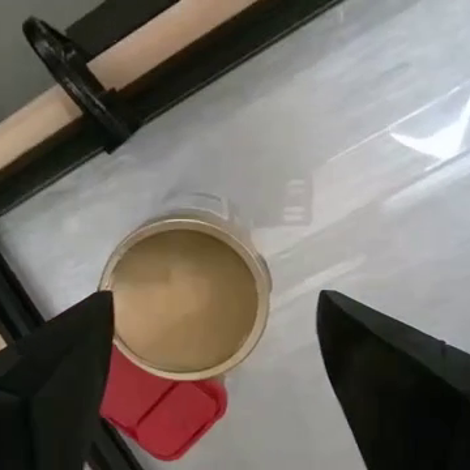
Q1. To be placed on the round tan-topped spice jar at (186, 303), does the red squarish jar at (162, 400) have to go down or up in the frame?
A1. up

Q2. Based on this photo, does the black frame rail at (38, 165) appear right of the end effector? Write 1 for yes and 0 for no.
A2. 0

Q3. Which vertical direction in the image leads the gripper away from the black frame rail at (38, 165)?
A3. down

